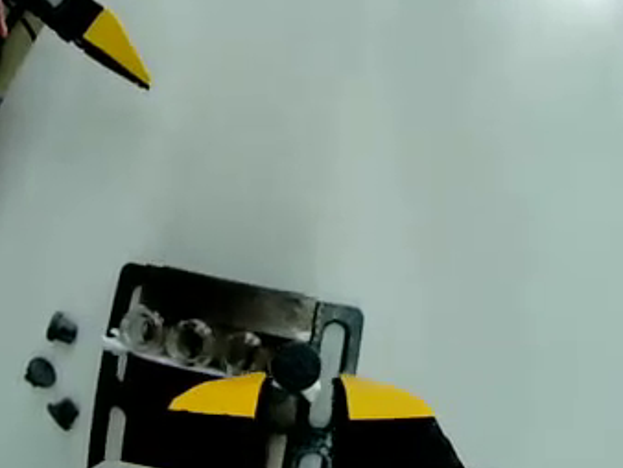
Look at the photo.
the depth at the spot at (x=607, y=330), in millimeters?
approx. 222 millimeters
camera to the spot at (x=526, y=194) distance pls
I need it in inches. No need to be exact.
approx. 10 inches
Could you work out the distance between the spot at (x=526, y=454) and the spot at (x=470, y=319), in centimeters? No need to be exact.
approx. 11 centimeters
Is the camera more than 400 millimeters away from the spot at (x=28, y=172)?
no
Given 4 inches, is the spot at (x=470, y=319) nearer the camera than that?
no
